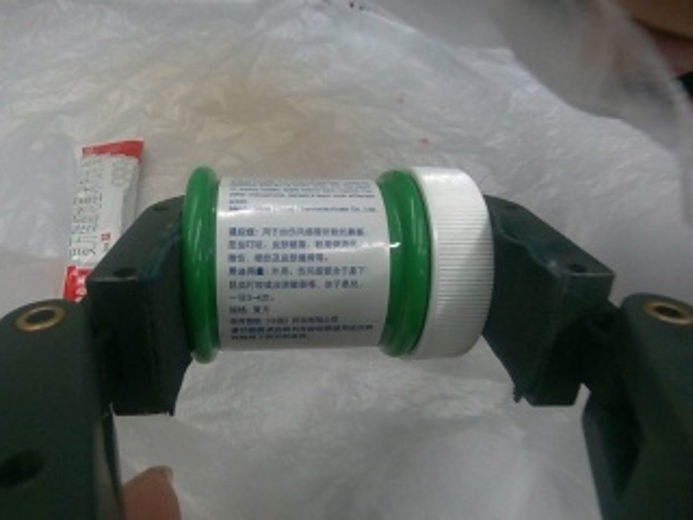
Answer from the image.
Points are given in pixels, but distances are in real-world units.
distance between point [131, 174] and point [364, 124] - 131 millimetres.
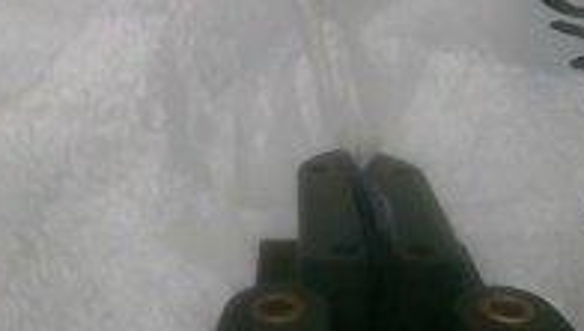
distance between point [4, 156] and point [120, 302] - 48 millimetres.
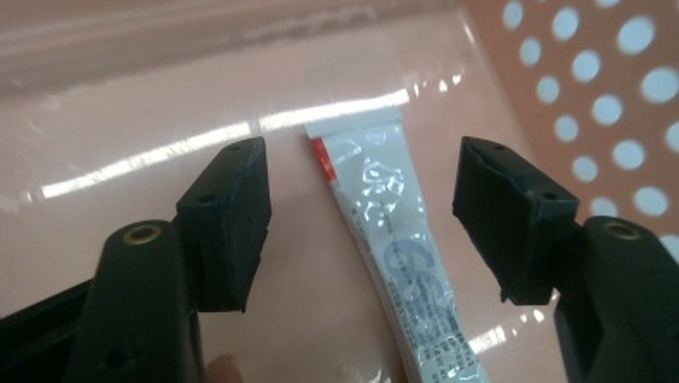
distance between point [256, 21] and point [380, 257] - 92 millimetres.
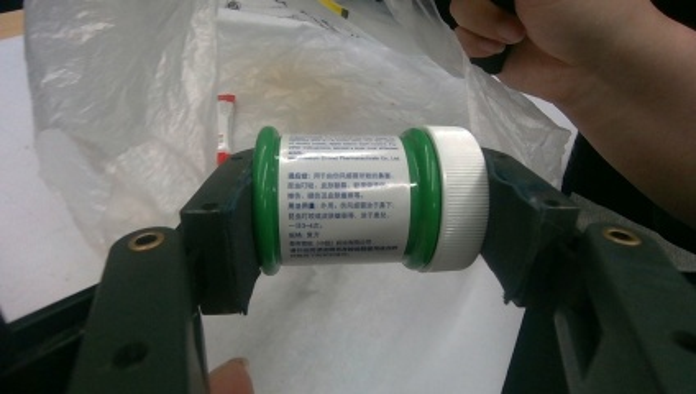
distance between point [307, 376] and point [485, 196] - 140 millimetres.
